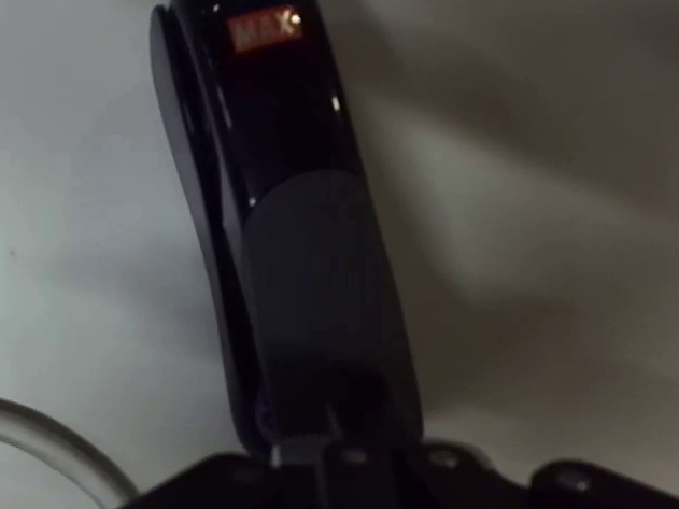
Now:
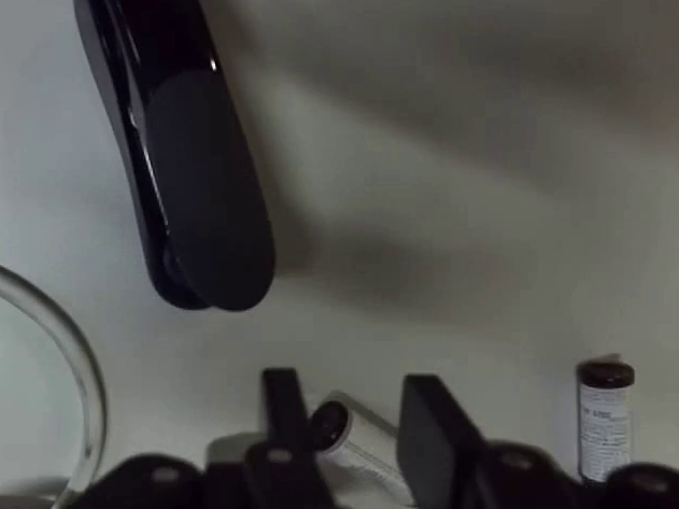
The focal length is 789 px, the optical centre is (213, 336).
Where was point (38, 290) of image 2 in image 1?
[82, 439]
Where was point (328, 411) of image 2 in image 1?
out of view
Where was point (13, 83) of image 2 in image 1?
[52, 163]
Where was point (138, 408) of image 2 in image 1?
out of view
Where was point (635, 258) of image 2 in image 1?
out of view
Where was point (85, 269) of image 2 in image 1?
[147, 410]
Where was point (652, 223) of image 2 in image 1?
out of view
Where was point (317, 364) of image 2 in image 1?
out of view
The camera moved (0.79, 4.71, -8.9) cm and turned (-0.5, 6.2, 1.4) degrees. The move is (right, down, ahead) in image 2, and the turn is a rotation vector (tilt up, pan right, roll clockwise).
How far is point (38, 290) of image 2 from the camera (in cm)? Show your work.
In image 1: (82, 439)
Lens distortion: small
With the camera's turn undone = (82, 439) rotated by (0.5, -6.2, -1.4) degrees = (-5, 439)
Disparity in y = 439 - 290 = 149 px
Pixels from centre = 439 - 336 = 103 px
Depth = (focal length × move down - pixels from centre × move ahead) / disparity = (789 × 4.71 - 103 × (-8.9)) / 149 = (3716.19 - (-916.7)) / 149 = 4632.89 / 149 = 31.1 cm
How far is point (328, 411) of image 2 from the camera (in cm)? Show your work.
In image 1: out of view, so can't triangulate
Depth ≈ 35.9 cm
